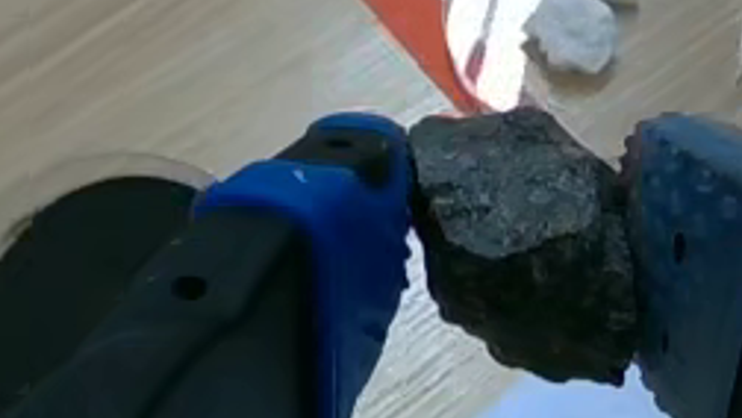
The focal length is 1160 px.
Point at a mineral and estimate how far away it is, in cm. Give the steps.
Location: (516, 213)
Opposite edges: (510, 111), (537, 374)
Size in the image = √((537 − 510)² + (374 − 111)²) = 264 px
Real size ≈ 3.6 cm
Distance = focal length × real size / size in the image = 1160 × 3.6 / 264 = 15.8 cm
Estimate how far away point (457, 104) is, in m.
0.343
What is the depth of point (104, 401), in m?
0.087
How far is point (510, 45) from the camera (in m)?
0.352
